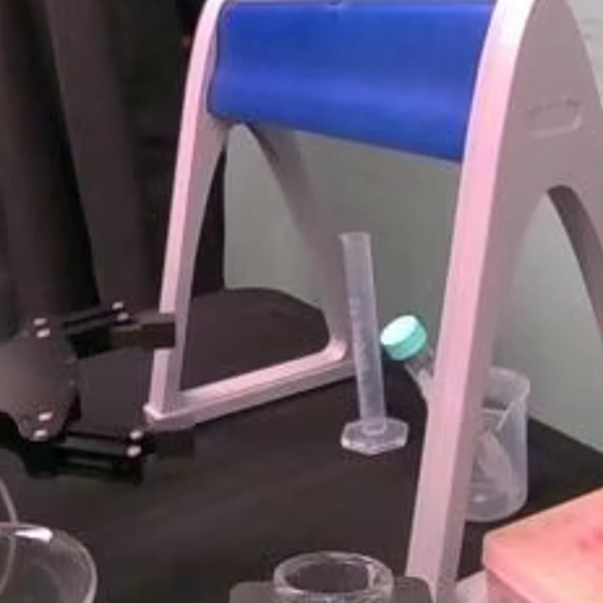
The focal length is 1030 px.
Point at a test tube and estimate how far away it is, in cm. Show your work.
Position in the image: (371, 432)
Edges: (372, 261), (374, 452)
Span in pixels = √((374 - 372)² + (452 - 261)²) = 191 px
Actual span ≈ 11.7 cm
Distance from the camera = focal length × actual span / span in pixels = 1030 × 11.7 / 191 = 63.1 cm
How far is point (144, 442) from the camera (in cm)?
45.8
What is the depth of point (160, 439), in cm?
46.1
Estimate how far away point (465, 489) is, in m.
0.428
